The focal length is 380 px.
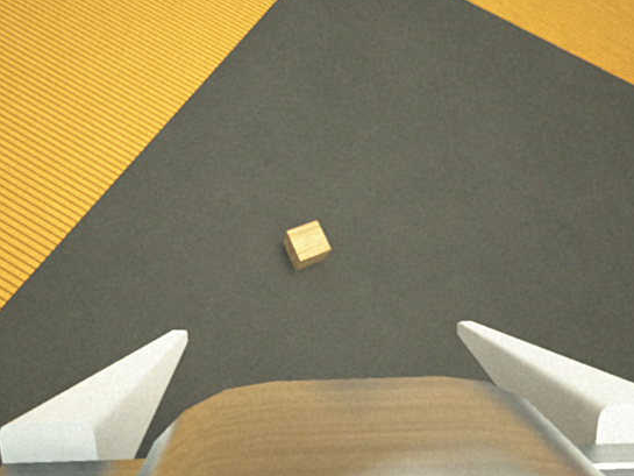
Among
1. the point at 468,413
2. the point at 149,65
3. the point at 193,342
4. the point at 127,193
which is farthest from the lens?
the point at 149,65

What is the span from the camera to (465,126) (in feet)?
1.429

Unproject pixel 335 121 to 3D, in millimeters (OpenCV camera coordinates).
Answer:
(19, -124, 404)

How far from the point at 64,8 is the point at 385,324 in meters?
1.635

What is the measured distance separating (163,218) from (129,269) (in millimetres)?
53

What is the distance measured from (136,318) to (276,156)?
19.5 centimetres

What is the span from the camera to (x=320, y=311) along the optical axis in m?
0.329

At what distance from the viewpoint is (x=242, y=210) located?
0.348m

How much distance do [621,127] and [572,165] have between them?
104mm

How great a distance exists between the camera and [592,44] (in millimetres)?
1766

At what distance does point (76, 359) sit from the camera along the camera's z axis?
0.279 meters

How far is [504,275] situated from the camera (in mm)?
376

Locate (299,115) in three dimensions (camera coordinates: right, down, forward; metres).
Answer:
(-0.019, -0.129, 0.399)

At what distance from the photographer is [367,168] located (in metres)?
0.391

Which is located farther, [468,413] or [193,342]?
[193,342]

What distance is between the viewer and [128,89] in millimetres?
1239

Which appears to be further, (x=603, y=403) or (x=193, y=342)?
(x=193, y=342)

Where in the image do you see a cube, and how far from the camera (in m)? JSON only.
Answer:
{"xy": [306, 244], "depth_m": 0.318}
